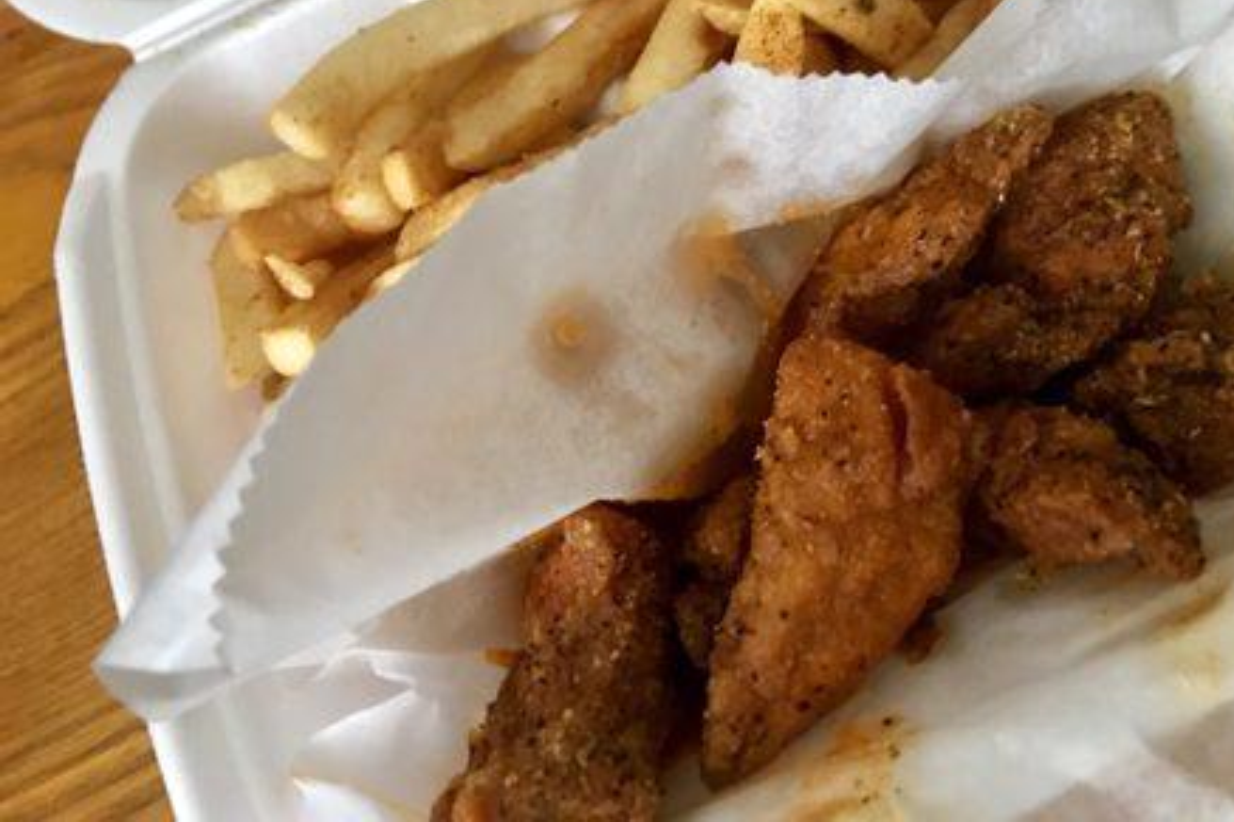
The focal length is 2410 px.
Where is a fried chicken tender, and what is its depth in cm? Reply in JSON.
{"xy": [831, 546], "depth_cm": 42.2}
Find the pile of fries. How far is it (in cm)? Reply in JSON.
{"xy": [617, 46], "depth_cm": 50.8}
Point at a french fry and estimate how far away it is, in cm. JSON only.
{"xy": [441, 38], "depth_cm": 50.6}
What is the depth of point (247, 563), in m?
0.406
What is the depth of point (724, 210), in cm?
45.6
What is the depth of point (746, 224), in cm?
45.9
